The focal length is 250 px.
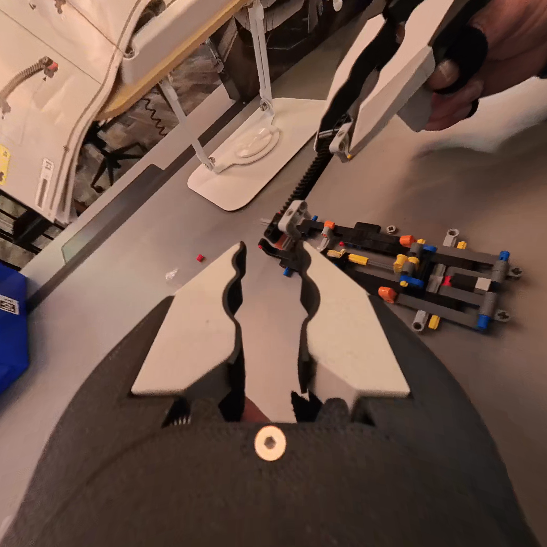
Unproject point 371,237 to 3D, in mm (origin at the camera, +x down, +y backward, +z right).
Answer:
(-32, -221, 87)

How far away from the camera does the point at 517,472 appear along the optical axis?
13.2 cm

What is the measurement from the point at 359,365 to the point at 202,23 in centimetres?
33.0

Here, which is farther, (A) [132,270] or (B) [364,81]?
(A) [132,270]

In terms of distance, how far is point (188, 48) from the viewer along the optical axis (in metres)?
0.242

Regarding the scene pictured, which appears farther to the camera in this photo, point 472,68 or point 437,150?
point 437,150

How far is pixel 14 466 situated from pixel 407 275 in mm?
440

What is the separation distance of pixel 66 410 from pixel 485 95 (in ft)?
1.072

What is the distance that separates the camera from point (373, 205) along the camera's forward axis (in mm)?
250

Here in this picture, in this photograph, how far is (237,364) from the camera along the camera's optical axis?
7.3cm

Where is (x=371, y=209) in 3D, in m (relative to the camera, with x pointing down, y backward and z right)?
(-0.063, -0.249, 0.098)

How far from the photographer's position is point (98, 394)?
6.1cm

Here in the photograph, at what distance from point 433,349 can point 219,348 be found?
0.534ft

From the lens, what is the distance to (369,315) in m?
0.085

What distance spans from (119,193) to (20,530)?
0.603 metres

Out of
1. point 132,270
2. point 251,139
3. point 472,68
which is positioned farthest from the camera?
point 251,139

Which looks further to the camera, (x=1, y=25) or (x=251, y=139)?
(x=251, y=139)

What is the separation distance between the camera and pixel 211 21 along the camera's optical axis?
0.244 meters

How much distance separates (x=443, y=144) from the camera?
0.251m

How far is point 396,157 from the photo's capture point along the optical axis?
26.8 centimetres

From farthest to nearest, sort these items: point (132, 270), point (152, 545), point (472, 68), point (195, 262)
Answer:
point (132, 270) > point (195, 262) > point (472, 68) > point (152, 545)

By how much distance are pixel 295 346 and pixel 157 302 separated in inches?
7.58

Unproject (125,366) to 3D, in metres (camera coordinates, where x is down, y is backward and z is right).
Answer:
(0.026, -0.068, -0.040)
